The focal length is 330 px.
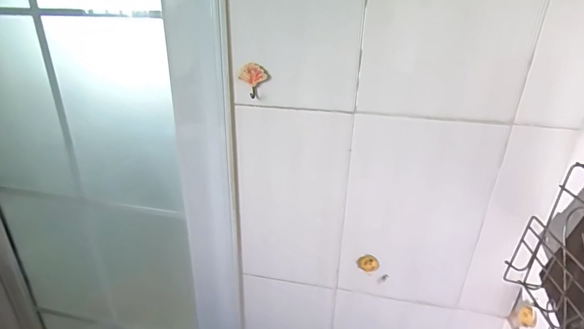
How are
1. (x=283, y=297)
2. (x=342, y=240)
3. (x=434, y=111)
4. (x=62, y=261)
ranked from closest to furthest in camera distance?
(x=434, y=111) → (x=342, y=240) → (x=283, y=297) → (x=62, y=261)

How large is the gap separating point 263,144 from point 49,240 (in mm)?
952

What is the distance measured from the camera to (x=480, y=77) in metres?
0.524

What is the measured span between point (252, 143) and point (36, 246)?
957 mm

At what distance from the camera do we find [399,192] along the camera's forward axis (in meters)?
0.631

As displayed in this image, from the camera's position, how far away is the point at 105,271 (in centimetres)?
119.5

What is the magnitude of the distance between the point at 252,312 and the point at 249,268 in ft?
0.489

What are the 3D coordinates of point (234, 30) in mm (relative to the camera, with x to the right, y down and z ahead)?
(-96, -225, 557)

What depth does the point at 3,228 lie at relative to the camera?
99.2 cm

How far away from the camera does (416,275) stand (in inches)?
27.43

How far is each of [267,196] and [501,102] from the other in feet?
1.498

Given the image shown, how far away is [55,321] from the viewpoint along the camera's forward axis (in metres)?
1.234

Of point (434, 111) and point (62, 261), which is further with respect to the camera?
point (62, 261)

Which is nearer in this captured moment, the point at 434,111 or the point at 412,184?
the point at 434,111

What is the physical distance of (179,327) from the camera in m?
1.318

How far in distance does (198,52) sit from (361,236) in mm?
480

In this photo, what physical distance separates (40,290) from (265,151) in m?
1.078

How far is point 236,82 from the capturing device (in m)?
0.583

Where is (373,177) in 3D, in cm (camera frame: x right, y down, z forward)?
(15.4, 2.4, 62.3)

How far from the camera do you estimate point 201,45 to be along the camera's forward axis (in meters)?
0.598

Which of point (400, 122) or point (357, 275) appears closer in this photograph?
point (400, 122)

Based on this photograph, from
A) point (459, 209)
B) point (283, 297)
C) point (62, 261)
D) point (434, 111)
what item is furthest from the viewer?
point (62, 261)

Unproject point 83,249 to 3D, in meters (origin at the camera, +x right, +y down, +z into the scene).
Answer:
(-0.720, 0.292, 1.140)
